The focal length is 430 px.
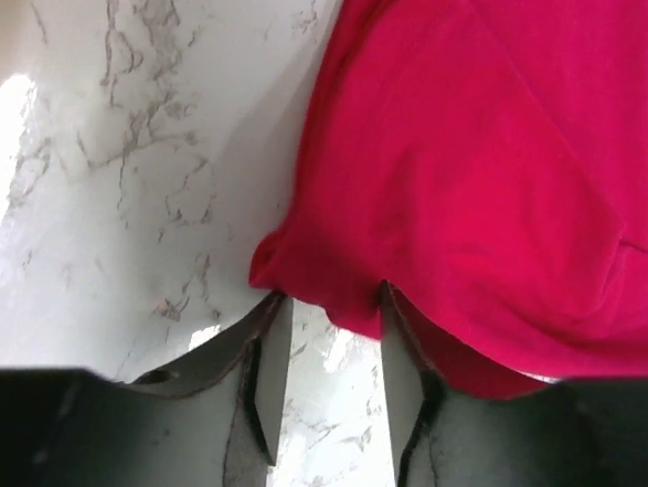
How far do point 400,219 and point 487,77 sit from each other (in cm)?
6.0

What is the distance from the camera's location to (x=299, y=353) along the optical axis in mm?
164

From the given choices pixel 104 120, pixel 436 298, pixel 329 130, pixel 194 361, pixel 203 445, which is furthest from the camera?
pixel 436 298

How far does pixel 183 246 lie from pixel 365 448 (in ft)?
0.43

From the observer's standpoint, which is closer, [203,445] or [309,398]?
[203,445]

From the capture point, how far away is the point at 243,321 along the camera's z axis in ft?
0.35

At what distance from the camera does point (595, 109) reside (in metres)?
0.18

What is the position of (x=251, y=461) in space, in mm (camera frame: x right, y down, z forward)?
(-14, 41, 83)

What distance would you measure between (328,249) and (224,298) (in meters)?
0.04

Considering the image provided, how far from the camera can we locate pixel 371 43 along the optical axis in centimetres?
13.0

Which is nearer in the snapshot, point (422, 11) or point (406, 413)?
point (406, 413)

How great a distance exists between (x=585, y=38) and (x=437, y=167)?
0.09 metres

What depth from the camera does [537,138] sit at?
0.558 feet

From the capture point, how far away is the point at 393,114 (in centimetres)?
14.3

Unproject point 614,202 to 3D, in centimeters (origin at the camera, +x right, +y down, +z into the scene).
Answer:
(14.3, -2.0, 20.7)

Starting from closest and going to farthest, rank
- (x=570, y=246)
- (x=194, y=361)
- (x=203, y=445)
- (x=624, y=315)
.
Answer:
(x=203, y=445), (x=194, y=361), (x=570, y=246), (x=624, y=315)

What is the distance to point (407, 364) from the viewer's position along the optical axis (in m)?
0.09

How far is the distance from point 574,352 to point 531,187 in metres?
0.10

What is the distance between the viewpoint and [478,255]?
7.00 inches

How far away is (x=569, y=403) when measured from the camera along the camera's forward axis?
0.109ft

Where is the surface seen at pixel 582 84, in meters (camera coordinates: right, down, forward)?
(0.108, -0.066, 0.175)

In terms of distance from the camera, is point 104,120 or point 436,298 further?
point 436,298

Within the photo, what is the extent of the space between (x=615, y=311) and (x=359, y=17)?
214mm
